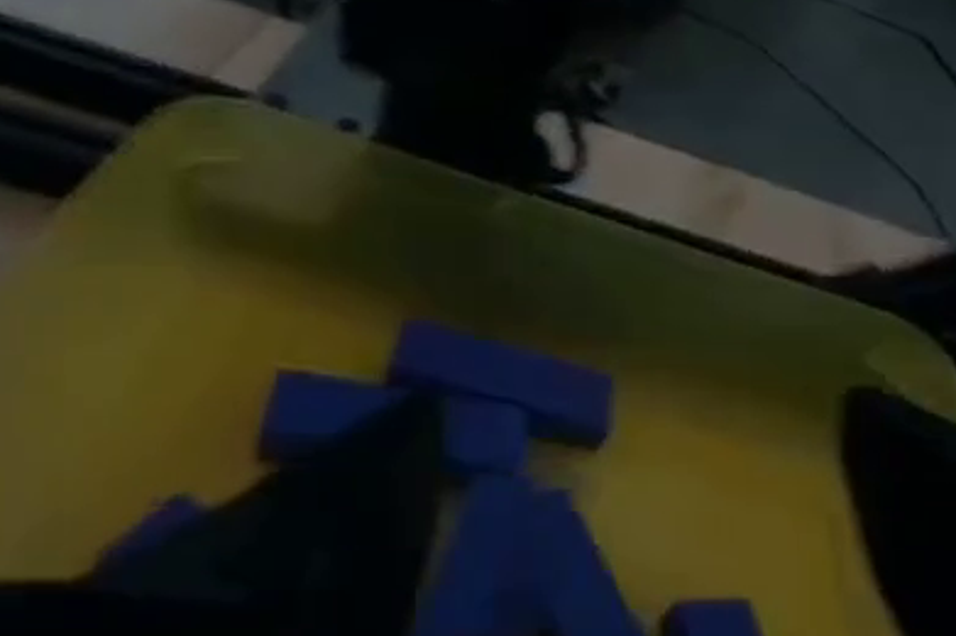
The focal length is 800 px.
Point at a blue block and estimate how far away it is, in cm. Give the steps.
Pixel: (451, 360)
Edges: (396, 346), (609, 417)
Size in the image = √((609 − 396)² + (417 − 346)²) = 225 px
Physical size ≈ 7.0 cm
Distance from the camera = focal length × physical size / size in the image = 800 × 7.0 / 225 = 24.9 cm
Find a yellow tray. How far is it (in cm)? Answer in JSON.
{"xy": [248, 248], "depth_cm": 26.4}
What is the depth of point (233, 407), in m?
0.232
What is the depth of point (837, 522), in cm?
26.1
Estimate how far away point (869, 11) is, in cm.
422.2
